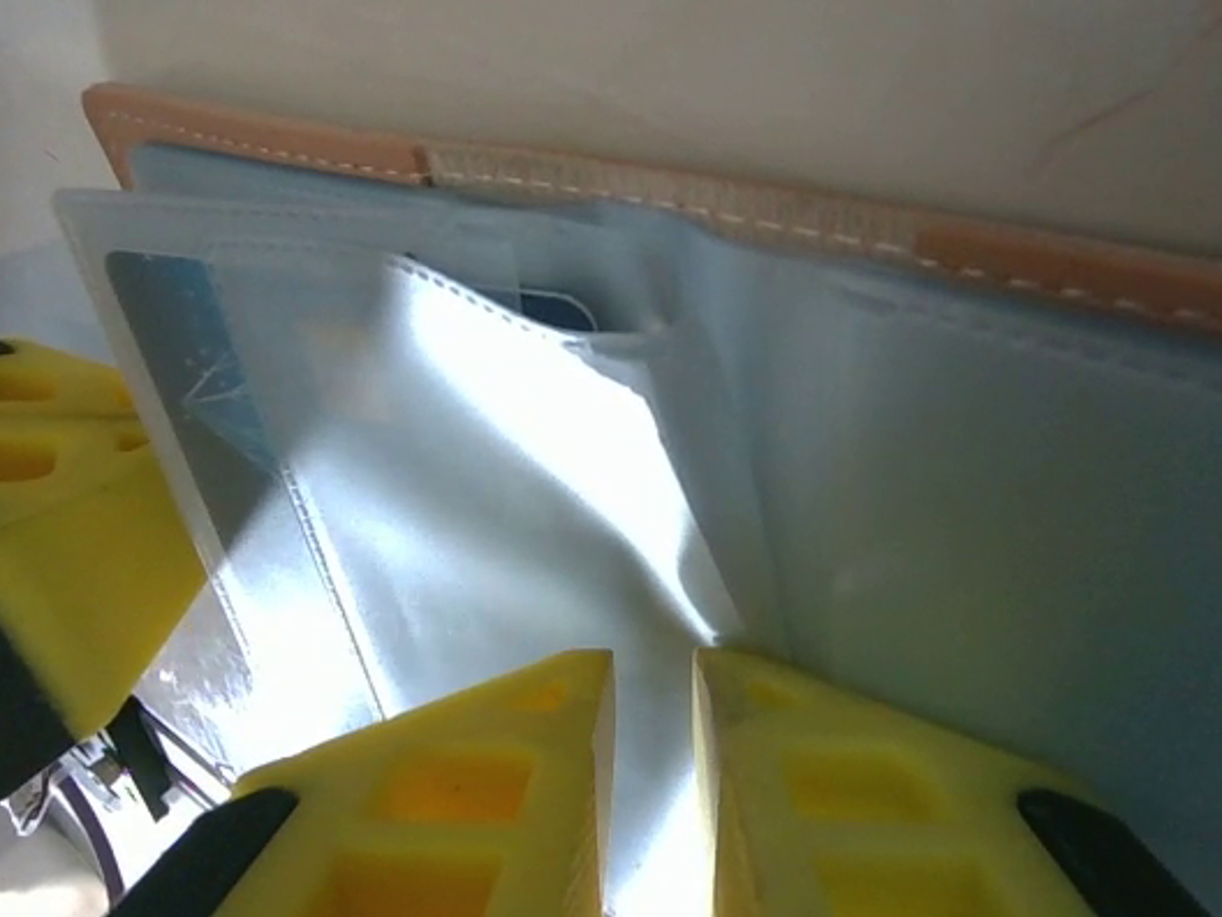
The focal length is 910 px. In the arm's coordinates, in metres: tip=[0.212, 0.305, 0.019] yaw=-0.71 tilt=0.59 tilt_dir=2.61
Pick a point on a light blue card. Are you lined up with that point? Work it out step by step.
Light blue card: pixel (170, 360)
Going straight down, the gripper lands at: (667, 682)
Offset right in the image ≈ -0.058 m
Offset up in the image ≈ 0.025 m
Image right, in the arm's axes = (cos(yaw), sin(yaw)) = (cos(-0.71), sin(-0.71)) = (0.758, -0.652)
Image up, in the arm's axes = (-sin(yaw), cos(yaw)) = (0.652, 0.758)
Move = offset right * image right + offset up * image up = -0.058 * (0.758, -0.652) + 0.025 * (0.652, 0.758) = (-0.028, 0.057) m
Goal = tip + move = (0.212, 0.305) + (-0.028, 0.057) = (0.184, 0.362) m
Distance to move = sqrt((-0.028)^2 + 0.057^2) = 0.064 m
Lined up (within 0.02 m)? 0.064 >= 0.02, so no
